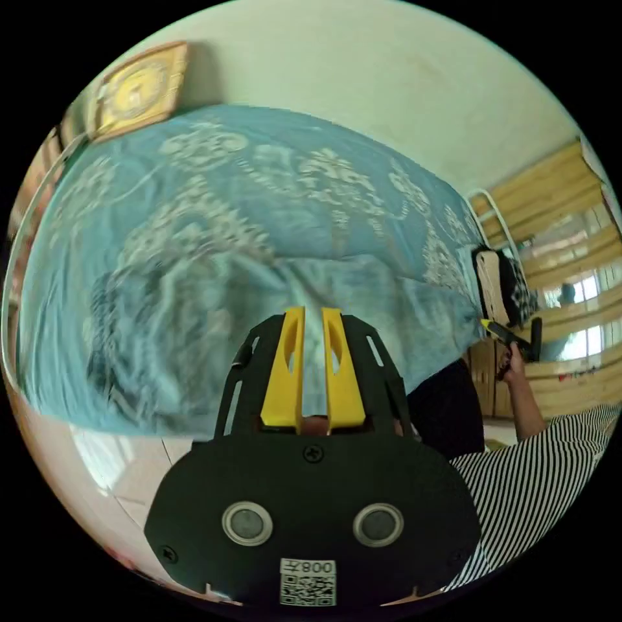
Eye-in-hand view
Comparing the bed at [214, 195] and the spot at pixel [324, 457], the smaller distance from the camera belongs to the spot at pixel [324, 457].
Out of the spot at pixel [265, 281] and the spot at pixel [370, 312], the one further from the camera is the spot at pixel [370, 312].
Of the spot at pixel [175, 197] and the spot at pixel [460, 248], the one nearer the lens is the spot at pixel [175, 197].
